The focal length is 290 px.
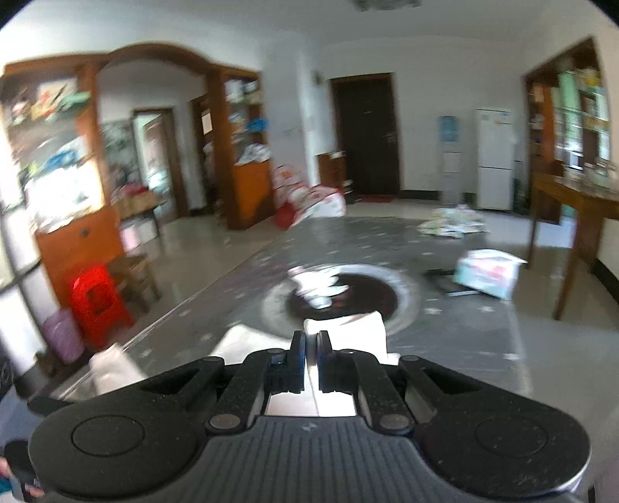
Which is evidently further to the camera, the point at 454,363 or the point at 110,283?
the point at 110,283

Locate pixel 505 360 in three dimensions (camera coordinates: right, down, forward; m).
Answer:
(0.292, 0.138, 0.339)

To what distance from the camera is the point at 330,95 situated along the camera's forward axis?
396.7 cm

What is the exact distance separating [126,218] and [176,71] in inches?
89.98

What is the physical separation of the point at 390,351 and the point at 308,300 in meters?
0.220

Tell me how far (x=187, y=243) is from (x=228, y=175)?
0.993 meters

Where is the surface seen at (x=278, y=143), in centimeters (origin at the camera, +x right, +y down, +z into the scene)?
(-42.0, -170.8, 369.4)

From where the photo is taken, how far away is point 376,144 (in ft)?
13.416

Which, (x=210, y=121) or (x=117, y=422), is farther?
(x=210, y=121)

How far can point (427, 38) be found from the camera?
2930mm

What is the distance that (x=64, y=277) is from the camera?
139.7cm

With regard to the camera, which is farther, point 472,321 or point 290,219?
point 290,219

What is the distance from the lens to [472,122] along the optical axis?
322.1 cm

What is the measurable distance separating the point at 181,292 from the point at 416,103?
3922 mm

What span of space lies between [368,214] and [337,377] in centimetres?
350.1

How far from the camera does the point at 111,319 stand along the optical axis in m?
1.593

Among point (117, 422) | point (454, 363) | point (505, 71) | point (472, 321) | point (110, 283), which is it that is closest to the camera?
point (117, 422)

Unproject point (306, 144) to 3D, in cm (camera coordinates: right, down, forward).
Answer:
(-4.0, -162.7, 357.2)

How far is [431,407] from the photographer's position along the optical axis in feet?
0.189

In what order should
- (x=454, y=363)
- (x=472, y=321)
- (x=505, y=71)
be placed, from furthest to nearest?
(x=505, y=71), (x=472, y=321), (x=454, y=363)

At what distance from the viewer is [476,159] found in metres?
3.402

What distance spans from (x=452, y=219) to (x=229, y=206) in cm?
303.7

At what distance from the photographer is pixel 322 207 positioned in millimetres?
3018
